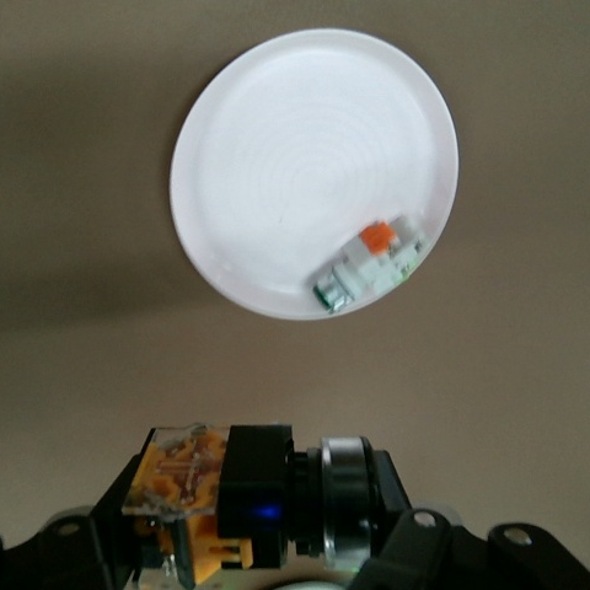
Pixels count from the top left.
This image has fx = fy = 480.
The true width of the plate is seven inches.
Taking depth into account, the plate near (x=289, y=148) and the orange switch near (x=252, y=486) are nine inches apart.
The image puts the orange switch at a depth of five inches.
